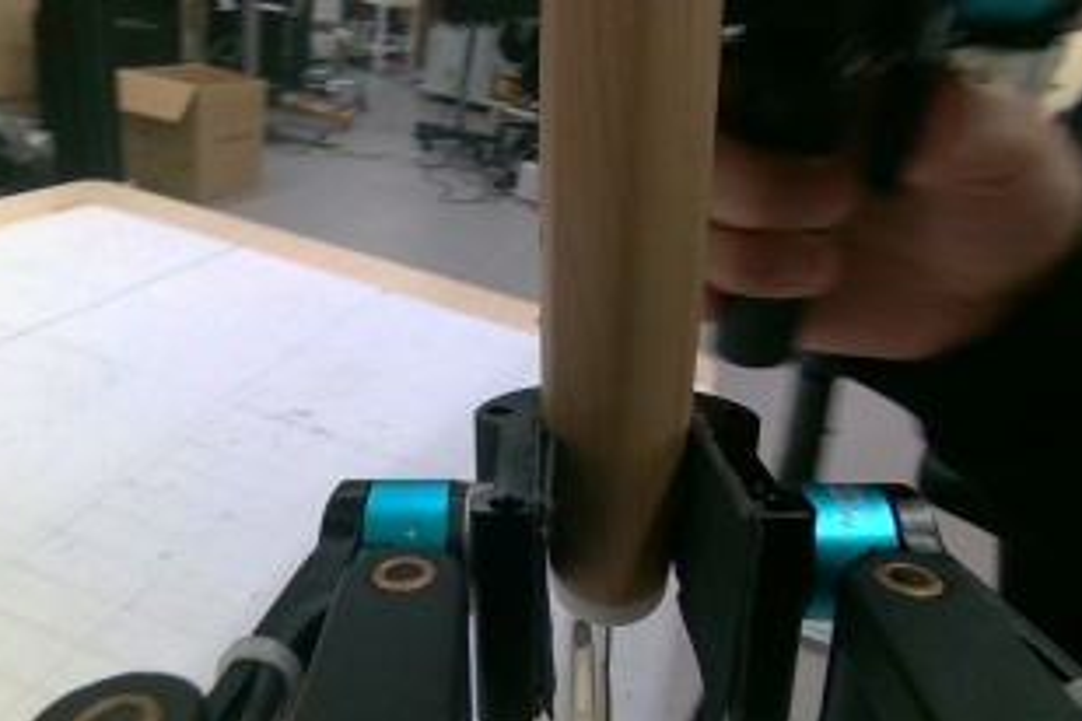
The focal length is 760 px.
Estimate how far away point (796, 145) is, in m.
0.167
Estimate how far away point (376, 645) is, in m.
0.060
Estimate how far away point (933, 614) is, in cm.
6.5
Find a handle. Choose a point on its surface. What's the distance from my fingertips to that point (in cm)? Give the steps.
Where the fingertips would meet: at (601, 470), depth ~ 11.4 cm
Handle: at (625, 295), depth ~ 7.6 cm
Forward = object depth - fingertip depth = 7.6 - 11.4 = -3.8 cm
Right of the fingertips ~ -0.1 cm
Down from the fingertips ~ -2.0 cm
Straight-line distance = sqrt(forward**2 + right**2 + down**2) = sqrt((-3.8)**2 + (-0.1)**2 + (-2.0)**2) = 4.3 cm
